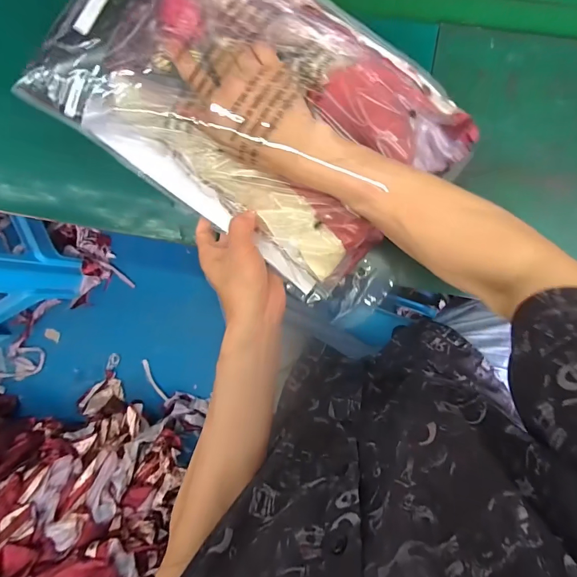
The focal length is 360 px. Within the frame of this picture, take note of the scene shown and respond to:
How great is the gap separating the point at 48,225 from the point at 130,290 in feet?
1.067

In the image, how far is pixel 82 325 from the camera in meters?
1.282

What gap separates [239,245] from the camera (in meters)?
0.370

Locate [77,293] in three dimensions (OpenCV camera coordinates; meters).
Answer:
(-0.657, -0.002, 1.249)

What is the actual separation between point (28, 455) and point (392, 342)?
108.0 cm

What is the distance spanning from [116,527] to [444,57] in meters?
1.182

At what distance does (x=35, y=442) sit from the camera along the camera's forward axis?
115.5 cm

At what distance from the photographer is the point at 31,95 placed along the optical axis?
0.398 metres

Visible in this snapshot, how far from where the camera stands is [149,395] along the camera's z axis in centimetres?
126.9

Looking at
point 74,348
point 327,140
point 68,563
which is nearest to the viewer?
point 327,140

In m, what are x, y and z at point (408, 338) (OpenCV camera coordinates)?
(0.193, 0.073, 0.570)

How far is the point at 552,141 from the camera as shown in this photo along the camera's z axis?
401 millimetres

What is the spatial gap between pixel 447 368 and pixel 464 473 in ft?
1.090

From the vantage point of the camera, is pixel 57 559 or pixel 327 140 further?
pixel 57 559

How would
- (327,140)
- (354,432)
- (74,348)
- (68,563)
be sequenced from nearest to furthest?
1. (327,140)
2. (354,432)
3. (68,563)
4. (74,348)

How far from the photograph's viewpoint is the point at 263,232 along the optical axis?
0.398 metres

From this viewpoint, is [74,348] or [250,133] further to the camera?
[74,348]

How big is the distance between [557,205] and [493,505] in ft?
1.218

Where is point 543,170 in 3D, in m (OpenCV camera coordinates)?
(0.318, -0.149, 0.404)

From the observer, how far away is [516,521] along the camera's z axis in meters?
0.177

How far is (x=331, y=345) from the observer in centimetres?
59.1

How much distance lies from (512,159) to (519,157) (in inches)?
0.40

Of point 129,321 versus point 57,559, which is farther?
point 129,321
